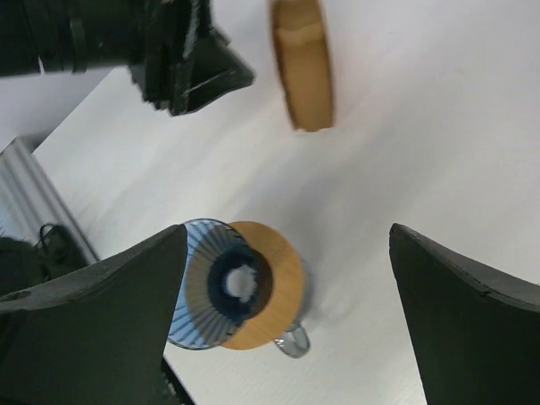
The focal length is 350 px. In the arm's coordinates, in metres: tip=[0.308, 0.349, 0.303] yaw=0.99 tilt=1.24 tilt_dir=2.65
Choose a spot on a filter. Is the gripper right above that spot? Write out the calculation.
Filter: pixel (219, 288)
Where the gripper would land: (353, 285)
Offset right in the picture ~ -0.115 m
Offset up in the picture ~ -0.009 m
Picture right, in the arm's axes = (cos(yaw), sin(yaw)) = (cos(0.99), sin(0.99)) = (0.549, 0.836)
Picture up, in the arm's axes = (-sin(yaw), cos(yaw)) = (-0.836, 0.549)
Move = offset right * picture right + offset up * picture up = -0.115 * (0.549, 0.836) + (-0.009) * (-0.836, 0.549) = (-0.056, -0.101) m
Target = tip + move = (0.308, 0.349) + (-0.056, -0.101) = (0.252, 0.248) m
Distance to move = sqrt((-0.056)**2 + (-0.101)**2) = 0.115 m
Lined up (within 0.02 m)? 0.115 >= 0.02, so no
